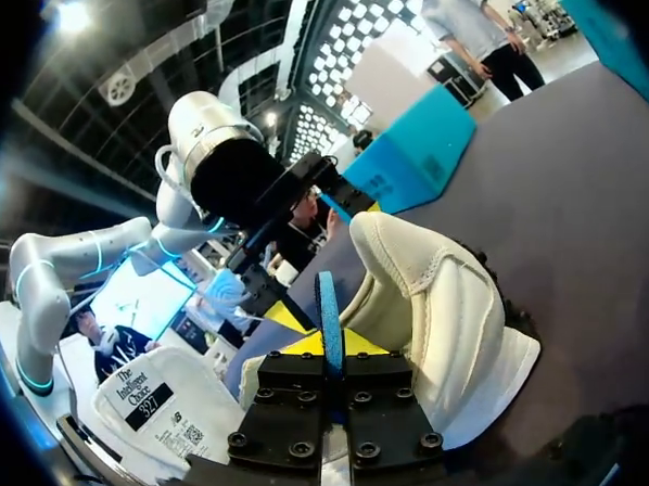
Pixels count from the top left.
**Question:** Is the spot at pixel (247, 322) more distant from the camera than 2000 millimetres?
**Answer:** yes

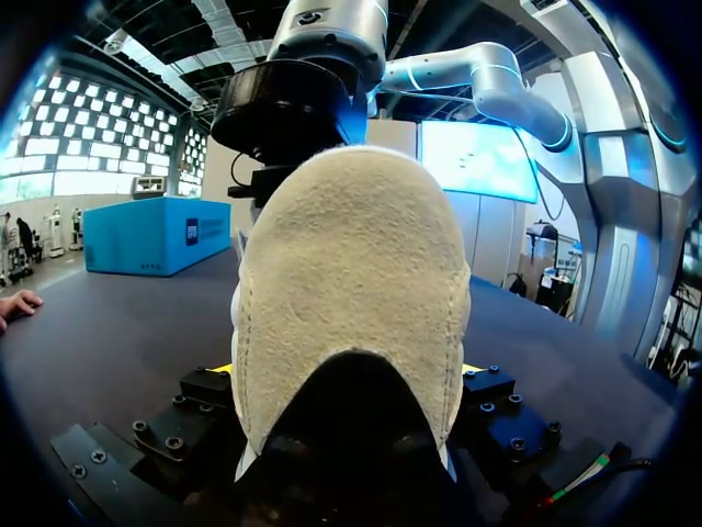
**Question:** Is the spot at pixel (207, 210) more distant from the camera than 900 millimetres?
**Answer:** no

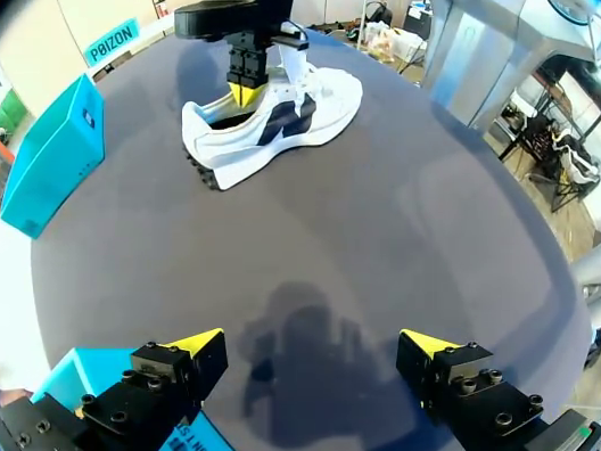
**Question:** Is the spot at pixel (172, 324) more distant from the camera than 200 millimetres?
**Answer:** yes

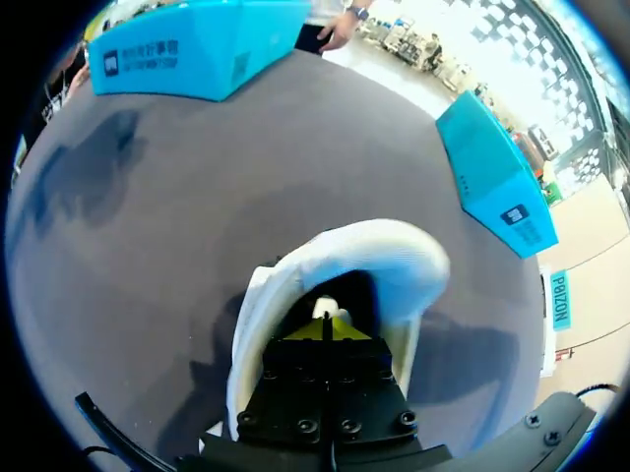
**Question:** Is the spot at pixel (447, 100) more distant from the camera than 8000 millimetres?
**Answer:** no

